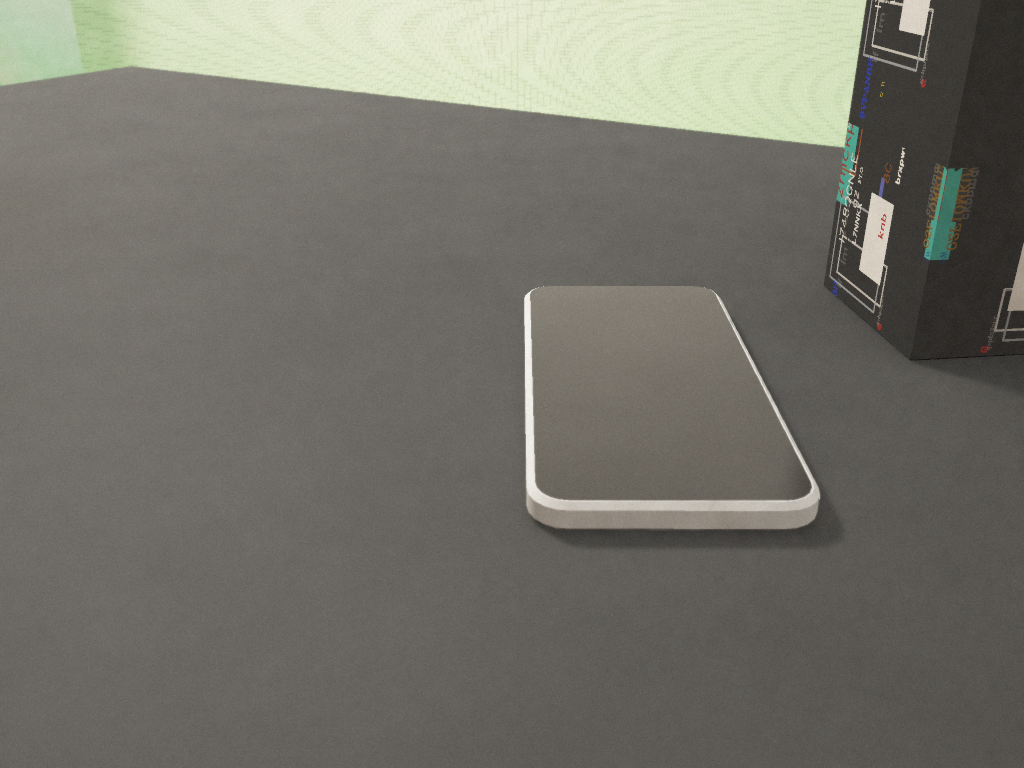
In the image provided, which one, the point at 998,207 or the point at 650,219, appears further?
the point at 650,219

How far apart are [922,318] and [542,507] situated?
0.153 m

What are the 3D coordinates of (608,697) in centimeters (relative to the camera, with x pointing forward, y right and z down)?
(17.7, 1.8, 5.8)

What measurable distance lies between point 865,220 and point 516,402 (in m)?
0.145

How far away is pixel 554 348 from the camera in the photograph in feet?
0.977

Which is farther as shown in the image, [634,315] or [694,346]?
[634,315]

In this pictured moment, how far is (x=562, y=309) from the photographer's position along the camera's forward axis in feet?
1.072

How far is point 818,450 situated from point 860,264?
10.8cm

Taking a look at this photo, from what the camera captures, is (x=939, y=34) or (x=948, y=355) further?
(x=948, y=355)

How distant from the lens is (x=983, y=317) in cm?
30.3

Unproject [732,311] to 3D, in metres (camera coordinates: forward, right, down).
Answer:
(0.347, 0.080, -0.026)

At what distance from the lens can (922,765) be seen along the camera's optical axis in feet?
0.533

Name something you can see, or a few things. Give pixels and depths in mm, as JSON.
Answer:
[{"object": "phone", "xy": [652, 416], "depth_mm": 258}]

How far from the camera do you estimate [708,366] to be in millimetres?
286

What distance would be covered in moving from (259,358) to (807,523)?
0.180 metres

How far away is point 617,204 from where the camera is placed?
0.473 metres

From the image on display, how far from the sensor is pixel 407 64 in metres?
2.497

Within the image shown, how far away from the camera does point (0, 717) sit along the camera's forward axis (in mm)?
173
